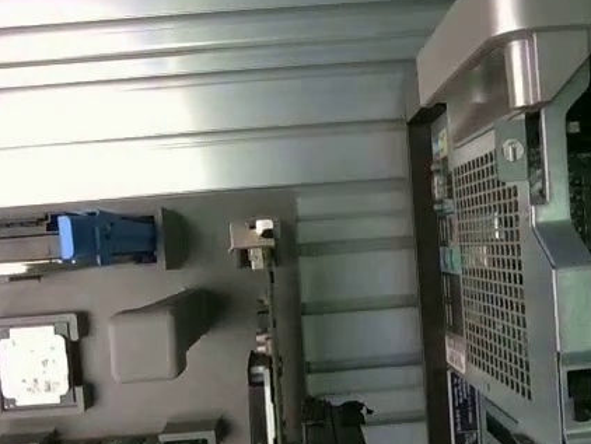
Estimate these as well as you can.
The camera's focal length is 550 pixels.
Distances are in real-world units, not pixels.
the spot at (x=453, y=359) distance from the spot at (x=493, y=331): 3 inches
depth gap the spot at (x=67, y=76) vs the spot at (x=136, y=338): 6 inches
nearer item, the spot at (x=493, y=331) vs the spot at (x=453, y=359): The spot at (x=493, y=331)
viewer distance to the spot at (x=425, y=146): 14 inches
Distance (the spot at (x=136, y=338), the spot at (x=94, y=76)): 9 inches
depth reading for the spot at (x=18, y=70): 15 inches
